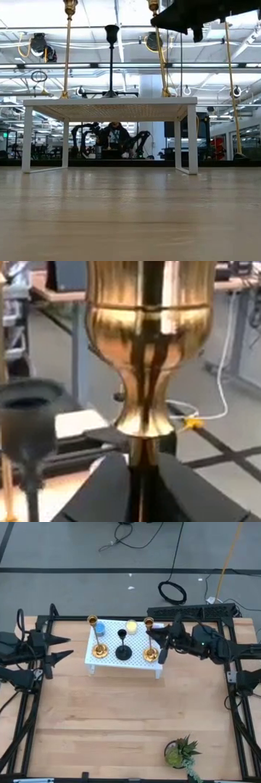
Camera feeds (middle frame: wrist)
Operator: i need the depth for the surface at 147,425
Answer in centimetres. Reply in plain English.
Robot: From the viewpoint of this photo, the surface at 147,425 is 9.9 centimetres away.
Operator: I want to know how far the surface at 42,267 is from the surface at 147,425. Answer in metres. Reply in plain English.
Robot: A string stretched from the surface at 42,267 to the surface at 147,425 would measure 2.367 metres.
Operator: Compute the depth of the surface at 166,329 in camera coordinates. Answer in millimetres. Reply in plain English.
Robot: The distance from the camera to the surface at 166,329 is 92 millimetres.
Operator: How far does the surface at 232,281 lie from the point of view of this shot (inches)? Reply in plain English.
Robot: The depth of the surface at 232,281 is 99.7 inches.
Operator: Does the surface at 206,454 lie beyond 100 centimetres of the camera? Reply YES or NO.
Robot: YES
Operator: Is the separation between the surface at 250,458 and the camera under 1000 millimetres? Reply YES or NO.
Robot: NO
